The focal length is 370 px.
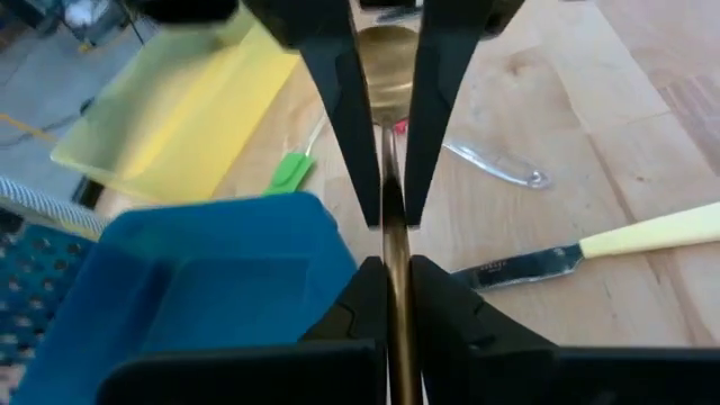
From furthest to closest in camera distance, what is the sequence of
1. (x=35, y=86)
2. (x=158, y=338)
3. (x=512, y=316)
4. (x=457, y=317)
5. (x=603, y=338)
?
1. (x=35, y=86)
2. (x=158, y=338)
3. (x=512, y=316)
4. (x=603, y=338)
5. (x=457, y=317)

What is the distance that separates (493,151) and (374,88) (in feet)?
0.481

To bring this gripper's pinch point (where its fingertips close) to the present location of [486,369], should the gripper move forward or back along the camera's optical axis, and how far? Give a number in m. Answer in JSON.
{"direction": "back", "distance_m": 0.059}

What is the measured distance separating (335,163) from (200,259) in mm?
139

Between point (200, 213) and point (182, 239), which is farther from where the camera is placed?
point (182, 239)

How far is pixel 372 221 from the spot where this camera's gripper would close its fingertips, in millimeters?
16

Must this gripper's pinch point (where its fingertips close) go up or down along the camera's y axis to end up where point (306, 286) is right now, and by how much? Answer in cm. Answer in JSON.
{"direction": "down", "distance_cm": 3.6}

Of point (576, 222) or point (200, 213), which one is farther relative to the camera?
point (200, 213)

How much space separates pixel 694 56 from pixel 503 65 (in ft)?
0.381

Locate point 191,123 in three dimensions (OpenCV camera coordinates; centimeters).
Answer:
(-14.9, -7.3, 31.6)

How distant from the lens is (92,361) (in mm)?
250

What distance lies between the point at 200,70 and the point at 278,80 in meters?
0.160

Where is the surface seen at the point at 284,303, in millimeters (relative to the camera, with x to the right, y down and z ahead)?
(-55, 67, 252)

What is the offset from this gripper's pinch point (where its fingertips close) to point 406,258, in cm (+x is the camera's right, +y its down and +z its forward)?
(0.2, -0.5, -0.9)

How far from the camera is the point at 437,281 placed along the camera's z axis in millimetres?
86

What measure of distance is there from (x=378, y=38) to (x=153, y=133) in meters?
0.402

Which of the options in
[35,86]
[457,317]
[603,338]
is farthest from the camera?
[35,86]

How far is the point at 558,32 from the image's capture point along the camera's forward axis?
284mm

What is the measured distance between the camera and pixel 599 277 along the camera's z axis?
186 mm

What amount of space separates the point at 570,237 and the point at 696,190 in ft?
0.217

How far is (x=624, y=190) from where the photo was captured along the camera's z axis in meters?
0.203

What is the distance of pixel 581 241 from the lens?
0.192m

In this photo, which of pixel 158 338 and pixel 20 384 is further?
pixel 158 338

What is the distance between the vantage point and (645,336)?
0.546ft

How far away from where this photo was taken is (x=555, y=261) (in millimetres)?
194

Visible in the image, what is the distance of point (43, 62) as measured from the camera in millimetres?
3552

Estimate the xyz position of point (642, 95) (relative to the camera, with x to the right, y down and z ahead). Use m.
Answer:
(0.178, -0.071, 0.229)
